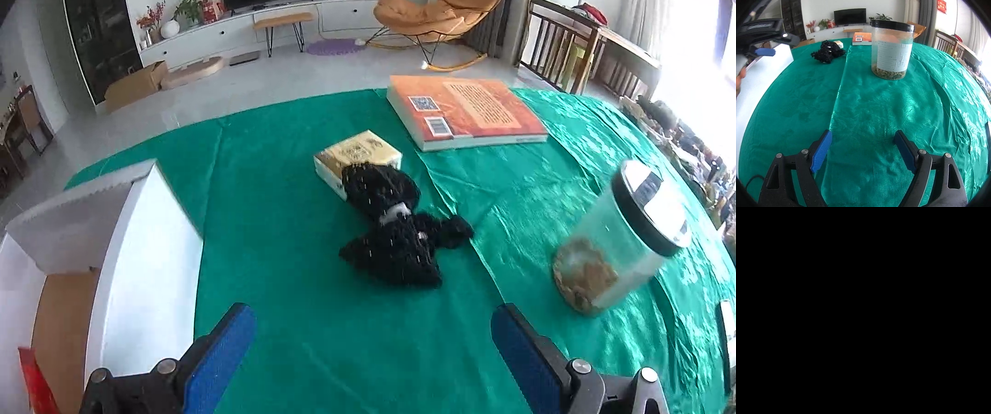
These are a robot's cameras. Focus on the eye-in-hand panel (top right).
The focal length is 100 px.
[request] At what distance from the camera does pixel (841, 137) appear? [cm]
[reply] 11.7 centimeters, roughly.
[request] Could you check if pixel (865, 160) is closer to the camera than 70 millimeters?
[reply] nope
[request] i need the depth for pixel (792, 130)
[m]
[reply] It's 0.120 meters away.
